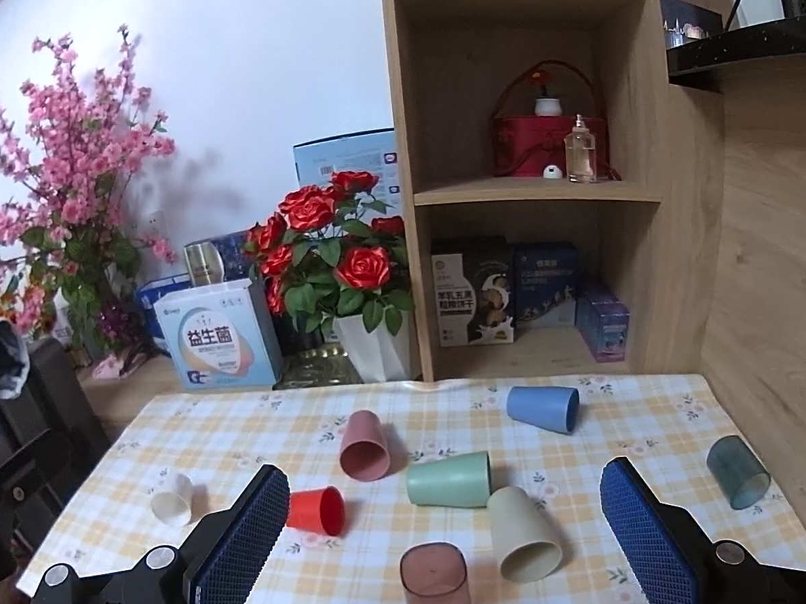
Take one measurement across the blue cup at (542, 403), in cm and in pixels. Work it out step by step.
Actual size ≈ 6.4 cm
Edges: (540, 427), (544, 386)
Size in pixels = sqrt((544 - 540)^2 + (427 - 386)^2) = 41 px
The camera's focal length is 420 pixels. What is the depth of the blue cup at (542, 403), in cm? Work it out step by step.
Depth = focal length * actual size / size in pixels = 420 * 6.4 / 41 = 65.6 cm
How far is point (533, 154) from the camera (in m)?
0.746
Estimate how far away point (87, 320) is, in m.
0.972
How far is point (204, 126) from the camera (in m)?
0.862
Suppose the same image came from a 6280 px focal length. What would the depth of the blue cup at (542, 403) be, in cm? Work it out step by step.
Depth = focal length * actual size / size in pixels = 6280 * 6.4 / 41 = 980.3 cm
